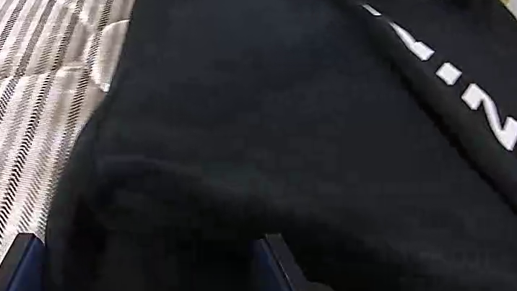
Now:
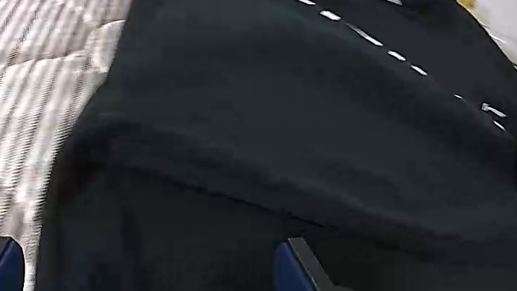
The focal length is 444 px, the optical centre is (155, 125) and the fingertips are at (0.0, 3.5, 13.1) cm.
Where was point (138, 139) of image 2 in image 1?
[149, 173]
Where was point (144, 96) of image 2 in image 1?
[156, 119]
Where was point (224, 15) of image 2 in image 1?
[247, 15]
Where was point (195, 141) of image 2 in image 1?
[215, 174]
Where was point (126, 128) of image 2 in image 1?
[135, 159]
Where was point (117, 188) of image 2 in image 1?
[125, 236]
